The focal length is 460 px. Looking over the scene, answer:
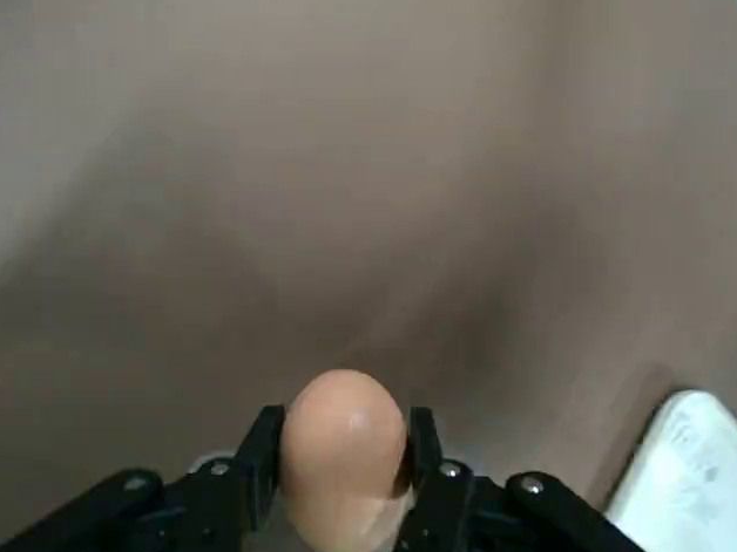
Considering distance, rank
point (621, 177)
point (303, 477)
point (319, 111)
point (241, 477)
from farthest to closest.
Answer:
point (621, 177), point (319, 111), point (303, 477), point (241, 477)

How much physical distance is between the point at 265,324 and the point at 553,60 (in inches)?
8.21

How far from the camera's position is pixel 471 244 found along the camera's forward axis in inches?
9.05

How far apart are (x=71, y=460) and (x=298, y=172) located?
5.38 inches

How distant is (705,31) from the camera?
0.302 meters

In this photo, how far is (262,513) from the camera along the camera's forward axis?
0.388 ft

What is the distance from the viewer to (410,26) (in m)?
0.212

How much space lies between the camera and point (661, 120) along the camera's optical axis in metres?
0.288

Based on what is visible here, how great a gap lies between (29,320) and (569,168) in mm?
262

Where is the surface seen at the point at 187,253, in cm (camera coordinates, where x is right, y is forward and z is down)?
(-6.9, 17.5, -0.9)

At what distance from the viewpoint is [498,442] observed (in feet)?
0.787

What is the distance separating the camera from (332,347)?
20.0 cm

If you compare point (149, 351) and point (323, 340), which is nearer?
point (149, 351)

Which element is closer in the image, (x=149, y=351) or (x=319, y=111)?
(x=149, y=351)

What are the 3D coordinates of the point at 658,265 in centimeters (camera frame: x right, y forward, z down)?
(18.9, 29.3, -0.7)

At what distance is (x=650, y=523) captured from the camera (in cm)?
26.0

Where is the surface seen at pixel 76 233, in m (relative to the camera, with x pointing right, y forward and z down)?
(-0.102, 0.159, -0.015)

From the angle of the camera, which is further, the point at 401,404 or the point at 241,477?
the point at 401,404

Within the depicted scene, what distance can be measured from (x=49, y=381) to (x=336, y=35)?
175 millimetres

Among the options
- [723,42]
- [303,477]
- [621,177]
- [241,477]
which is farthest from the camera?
[723,42]

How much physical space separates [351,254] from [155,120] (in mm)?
93

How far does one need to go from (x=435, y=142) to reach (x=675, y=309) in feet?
0.692

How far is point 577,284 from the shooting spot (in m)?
0.262
